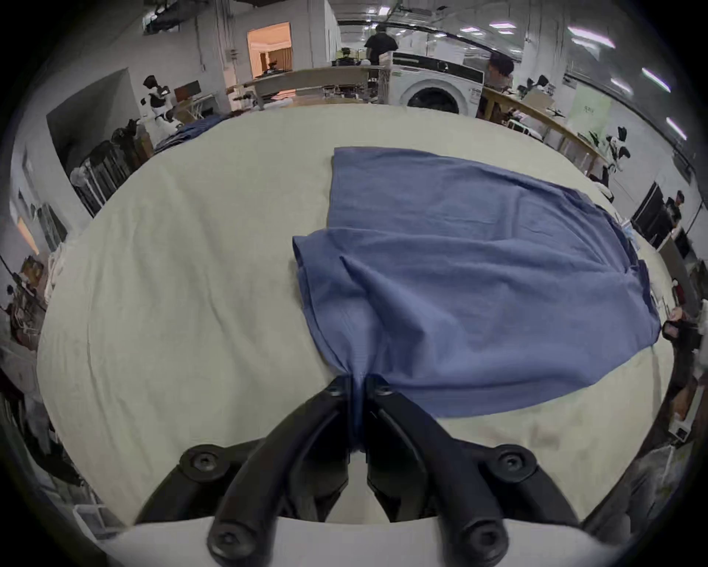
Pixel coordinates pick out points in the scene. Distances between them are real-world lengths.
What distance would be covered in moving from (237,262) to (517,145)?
834mm

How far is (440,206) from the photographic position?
0.743ft

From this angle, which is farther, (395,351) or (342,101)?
(342,101)

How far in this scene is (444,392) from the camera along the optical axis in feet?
0.447

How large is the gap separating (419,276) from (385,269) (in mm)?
31

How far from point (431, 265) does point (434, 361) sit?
0.281ft

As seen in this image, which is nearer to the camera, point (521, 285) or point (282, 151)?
point (521, 285)

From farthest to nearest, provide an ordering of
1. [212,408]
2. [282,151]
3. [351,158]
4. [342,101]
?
[342,101] > [282,151] > [351,158] > [212,408]

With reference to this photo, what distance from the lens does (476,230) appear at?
0.695ft

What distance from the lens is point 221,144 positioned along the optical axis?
0.369 metres

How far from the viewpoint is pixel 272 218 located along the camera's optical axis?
0.194 m

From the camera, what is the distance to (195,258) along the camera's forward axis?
16.6 centimetres

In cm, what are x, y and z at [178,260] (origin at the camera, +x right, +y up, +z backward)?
(-17.9, 2.4, -16.5)

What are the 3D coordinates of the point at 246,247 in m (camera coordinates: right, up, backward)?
(-0.097, 0.033, -0.172)

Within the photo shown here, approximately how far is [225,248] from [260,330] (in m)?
0.095

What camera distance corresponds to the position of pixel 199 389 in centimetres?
10.6

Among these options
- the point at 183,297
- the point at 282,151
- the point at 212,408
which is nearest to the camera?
the point at 212,408

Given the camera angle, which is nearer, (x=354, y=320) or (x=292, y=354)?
(x=292, y=354)

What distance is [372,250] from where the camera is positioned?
189 millimetres

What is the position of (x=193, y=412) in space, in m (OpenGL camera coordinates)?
(-0.108, -0.086, -0.096)

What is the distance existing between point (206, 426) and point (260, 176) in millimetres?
286

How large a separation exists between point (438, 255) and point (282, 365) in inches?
6.31

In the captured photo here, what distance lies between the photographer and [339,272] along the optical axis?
0.563 feet
